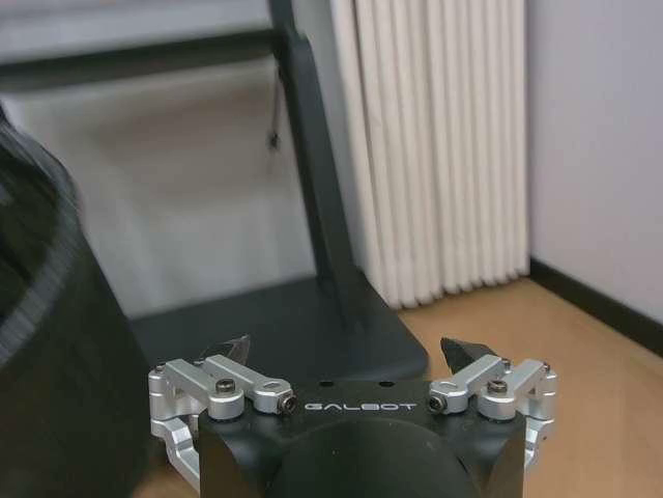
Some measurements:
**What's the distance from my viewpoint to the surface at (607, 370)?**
about 66.1 cm

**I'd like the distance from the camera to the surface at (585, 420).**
about 57.9 cm

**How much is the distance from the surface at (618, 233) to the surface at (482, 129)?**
about 31.3 cm

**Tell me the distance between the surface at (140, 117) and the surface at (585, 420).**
about 95.1 cm

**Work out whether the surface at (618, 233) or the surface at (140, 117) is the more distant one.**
the surface at (140, 117)

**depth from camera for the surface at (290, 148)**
about 90.7 cm

